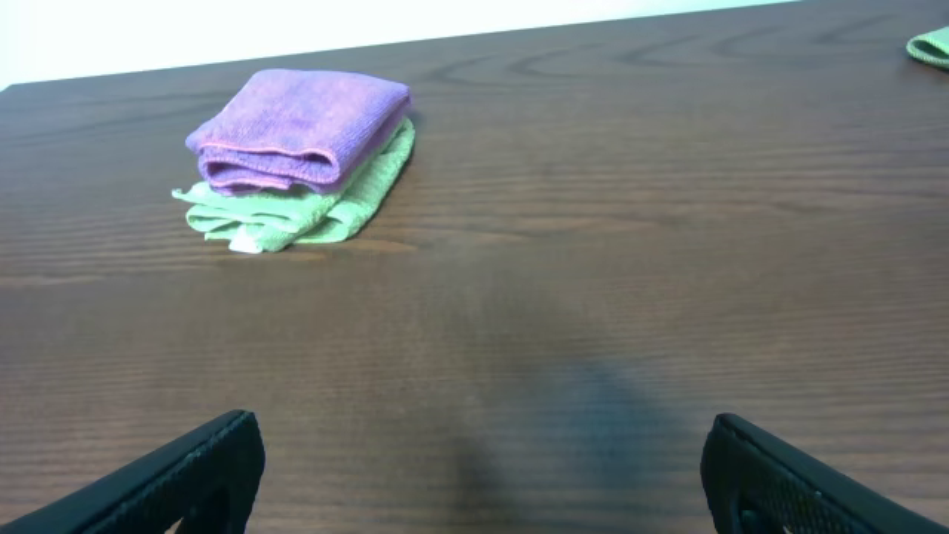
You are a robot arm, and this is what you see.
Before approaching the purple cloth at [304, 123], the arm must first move 11.1 cm left and 1.9 cm up.
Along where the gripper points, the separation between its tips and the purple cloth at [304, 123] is 24.7 cm.
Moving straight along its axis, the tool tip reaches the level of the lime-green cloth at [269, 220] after 22.1 cm.
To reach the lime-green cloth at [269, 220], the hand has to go left.
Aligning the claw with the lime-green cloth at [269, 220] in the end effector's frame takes 13.4 cm left and 3.7 cm down.
